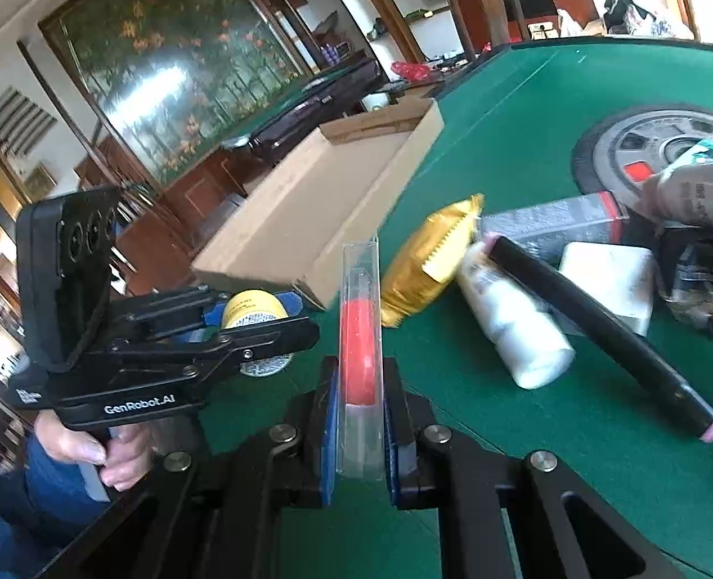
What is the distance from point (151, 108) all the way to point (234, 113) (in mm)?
780

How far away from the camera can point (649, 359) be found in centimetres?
9.5

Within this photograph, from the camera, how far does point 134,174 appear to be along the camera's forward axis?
8.061 ft

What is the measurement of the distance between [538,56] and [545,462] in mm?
653

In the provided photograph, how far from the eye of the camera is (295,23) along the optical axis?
2663 mm

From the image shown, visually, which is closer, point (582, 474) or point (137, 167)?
point (582, 474)

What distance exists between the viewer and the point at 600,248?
145mm

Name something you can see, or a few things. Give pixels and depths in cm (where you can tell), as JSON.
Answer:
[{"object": "clear case", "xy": [361, 345]}, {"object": "big flower painting", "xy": [176, 69], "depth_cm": 230.6}]

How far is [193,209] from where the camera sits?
8.743ft

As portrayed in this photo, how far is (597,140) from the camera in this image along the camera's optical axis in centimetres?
23.2

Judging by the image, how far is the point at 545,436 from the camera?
0.417 ft

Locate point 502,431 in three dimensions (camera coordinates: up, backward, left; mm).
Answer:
(-66, -140, -67)

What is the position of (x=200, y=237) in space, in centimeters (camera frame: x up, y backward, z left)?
(28.3, -176.6, 86.1)

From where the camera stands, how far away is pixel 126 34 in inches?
74.49

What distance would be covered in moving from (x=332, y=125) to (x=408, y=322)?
14.14 inches

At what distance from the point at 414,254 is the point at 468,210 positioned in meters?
0.04

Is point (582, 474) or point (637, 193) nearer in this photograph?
point (582, 474)

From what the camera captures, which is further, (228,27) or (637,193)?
(228,27)
